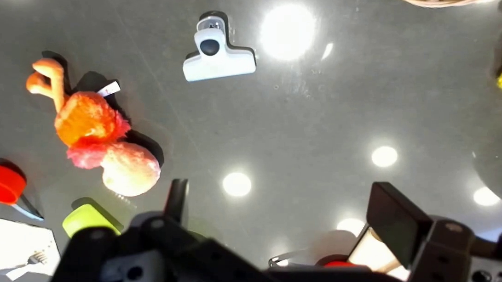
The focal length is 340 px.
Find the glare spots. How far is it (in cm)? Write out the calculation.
Pixel: (288, 32)
Edge pixels: (261, 27), (314, 36)
Apparent size = √((314 − 261)² + (36 − 27)²) = 54 px
Real size ≈ 6.1 cm
Depth = focal length × real size ÷ apparent size = 340 × 6.1 ÷ 54 = 38.4 cm
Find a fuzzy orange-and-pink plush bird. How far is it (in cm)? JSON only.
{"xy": [90, 126], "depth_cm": 44.1}
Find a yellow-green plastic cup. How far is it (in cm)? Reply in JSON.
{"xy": [84, 218], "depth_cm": 58.9}
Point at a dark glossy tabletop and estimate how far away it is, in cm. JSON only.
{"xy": [314, 116], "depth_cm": 44.0}
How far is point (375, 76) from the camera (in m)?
0.398
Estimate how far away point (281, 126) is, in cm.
45.7
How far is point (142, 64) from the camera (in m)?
0.443
